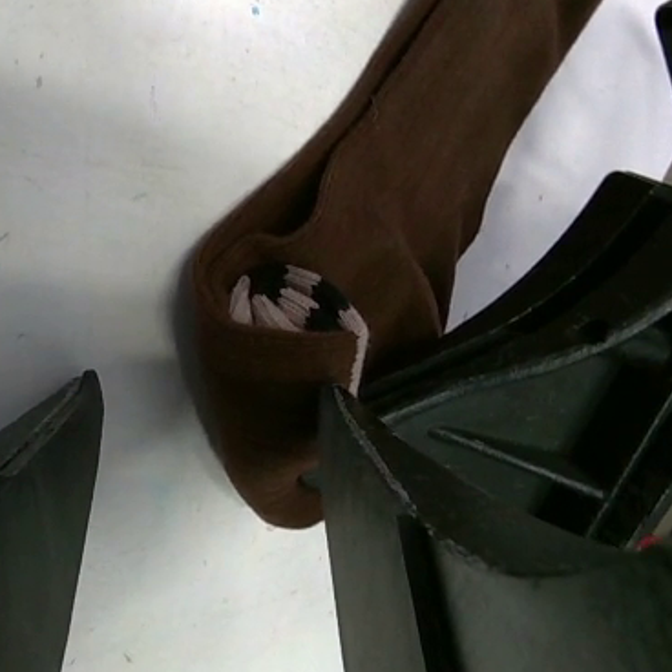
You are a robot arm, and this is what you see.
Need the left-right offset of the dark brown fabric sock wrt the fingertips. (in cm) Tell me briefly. Roughly 4.2 centimeters right.
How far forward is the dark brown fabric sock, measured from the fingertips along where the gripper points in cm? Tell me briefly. 6.4 centimeters forward.
